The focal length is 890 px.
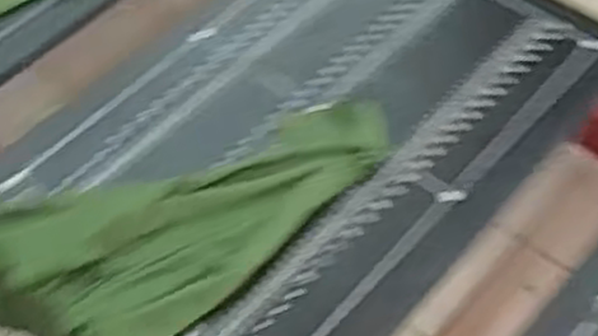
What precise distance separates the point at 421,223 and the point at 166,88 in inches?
11.85

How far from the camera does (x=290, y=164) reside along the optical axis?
830 millimetres

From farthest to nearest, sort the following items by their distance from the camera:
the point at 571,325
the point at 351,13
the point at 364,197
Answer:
the point at 351,13 → the point at 364,197 → the point at 571,325

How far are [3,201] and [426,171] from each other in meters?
0.40

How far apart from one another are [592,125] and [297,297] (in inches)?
15.98

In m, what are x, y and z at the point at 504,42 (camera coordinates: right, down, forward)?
(0.220, -0.134, 0.968)

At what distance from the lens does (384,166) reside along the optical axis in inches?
33.69

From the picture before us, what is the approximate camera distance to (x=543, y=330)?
2.513 ft

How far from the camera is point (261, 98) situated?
2.986 feet

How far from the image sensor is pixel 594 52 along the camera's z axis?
0.95 meters

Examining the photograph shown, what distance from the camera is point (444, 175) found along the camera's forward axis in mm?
865

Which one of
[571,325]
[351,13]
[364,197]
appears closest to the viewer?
[571,325]

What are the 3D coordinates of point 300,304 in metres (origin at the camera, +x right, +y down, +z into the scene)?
(0.002, 0.118, 0.767)

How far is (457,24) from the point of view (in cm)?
97.7

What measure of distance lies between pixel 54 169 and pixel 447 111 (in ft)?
1.29

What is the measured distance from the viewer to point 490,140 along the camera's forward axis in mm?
898

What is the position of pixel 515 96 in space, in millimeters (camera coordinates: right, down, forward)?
(222, -73, 926)

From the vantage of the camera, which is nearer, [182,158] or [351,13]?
[182,158]

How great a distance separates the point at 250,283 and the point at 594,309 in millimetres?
297

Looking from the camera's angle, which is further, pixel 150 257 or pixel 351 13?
pixel 351 13

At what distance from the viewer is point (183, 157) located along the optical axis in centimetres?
86.4

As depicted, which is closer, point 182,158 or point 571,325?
point 571,325
